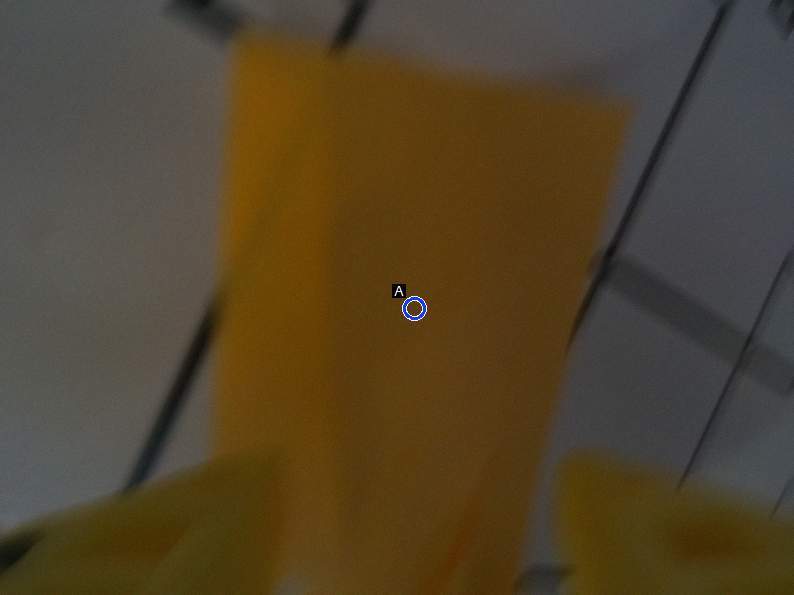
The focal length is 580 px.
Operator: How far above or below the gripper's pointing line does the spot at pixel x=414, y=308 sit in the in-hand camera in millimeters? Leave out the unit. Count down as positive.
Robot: -5
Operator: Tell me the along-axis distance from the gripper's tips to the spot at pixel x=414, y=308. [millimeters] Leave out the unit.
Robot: 45
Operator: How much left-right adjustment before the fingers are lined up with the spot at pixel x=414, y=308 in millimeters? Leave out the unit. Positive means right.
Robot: -1
